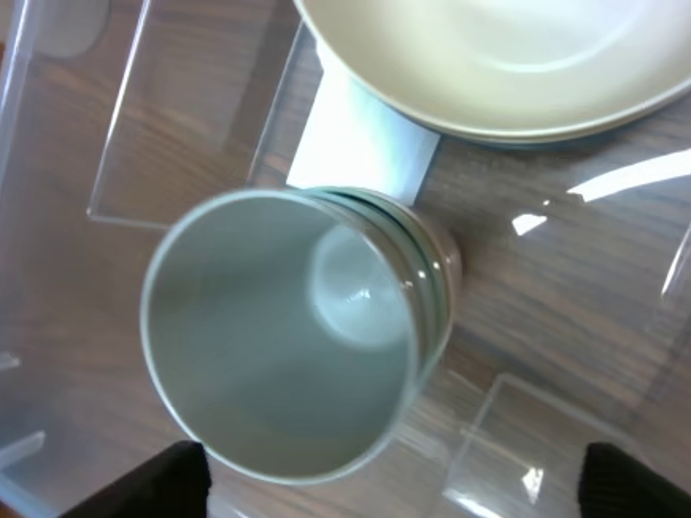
1. Which way to the white cup from the tool tip, left or right? Return JSON.
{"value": "left"}
2. What distance along the pointing axis separates the jaws from the white cup? Answer in millimeters. Return JSON.
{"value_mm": 82}
